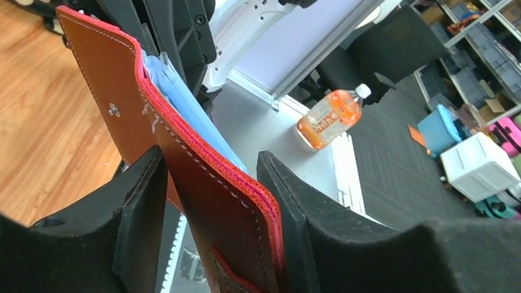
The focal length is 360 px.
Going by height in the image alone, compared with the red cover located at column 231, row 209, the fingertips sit higher.
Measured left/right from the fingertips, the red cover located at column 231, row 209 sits 0.005 meters right.
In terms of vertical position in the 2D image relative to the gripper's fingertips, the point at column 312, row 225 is further down.
